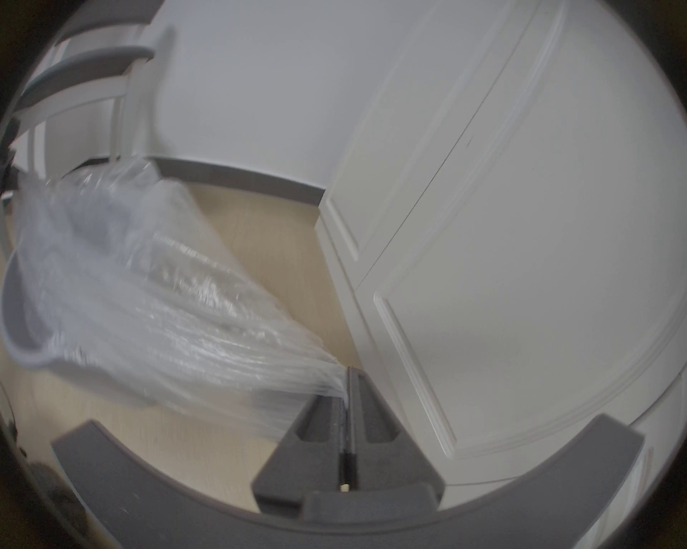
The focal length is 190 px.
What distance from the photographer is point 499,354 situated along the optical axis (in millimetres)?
159

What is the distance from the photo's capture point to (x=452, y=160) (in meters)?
0.222

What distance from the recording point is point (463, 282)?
0.209 meters

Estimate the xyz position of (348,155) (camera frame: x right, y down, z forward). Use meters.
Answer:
(0.017, -0.362, 0.504)

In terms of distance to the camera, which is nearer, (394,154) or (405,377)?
(405,377)

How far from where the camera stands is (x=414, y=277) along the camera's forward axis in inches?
10.98

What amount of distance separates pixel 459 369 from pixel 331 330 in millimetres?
296

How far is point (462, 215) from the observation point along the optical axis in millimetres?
213

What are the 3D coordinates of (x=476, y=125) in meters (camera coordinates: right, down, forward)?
(0.191, -0.213, 0.182)

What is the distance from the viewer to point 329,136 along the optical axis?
65.1 cm

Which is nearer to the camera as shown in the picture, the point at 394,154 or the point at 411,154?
the point at 411,154

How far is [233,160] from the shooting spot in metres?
0.603

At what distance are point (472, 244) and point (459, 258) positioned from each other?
0.081ft

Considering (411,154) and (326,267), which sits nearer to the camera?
(411,154)

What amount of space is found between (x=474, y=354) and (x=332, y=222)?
48.3 centimetres

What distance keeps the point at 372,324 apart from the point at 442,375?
0.534ft

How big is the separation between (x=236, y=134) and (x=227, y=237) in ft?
1.400

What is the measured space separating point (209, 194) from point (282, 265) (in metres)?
0.449

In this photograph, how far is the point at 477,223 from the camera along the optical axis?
0.195 m

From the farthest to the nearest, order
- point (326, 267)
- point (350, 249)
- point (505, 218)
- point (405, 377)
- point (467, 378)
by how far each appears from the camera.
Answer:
point (326, 267) → point (350, 249) → point (405, 377) → point (467, 378) → point (505, 218)

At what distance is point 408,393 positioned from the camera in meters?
0.258

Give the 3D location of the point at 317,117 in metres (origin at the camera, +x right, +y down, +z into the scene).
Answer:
(-0.098, -0.611, 0.578)

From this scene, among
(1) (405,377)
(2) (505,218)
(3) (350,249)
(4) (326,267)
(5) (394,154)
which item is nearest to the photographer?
(2) (505,218)
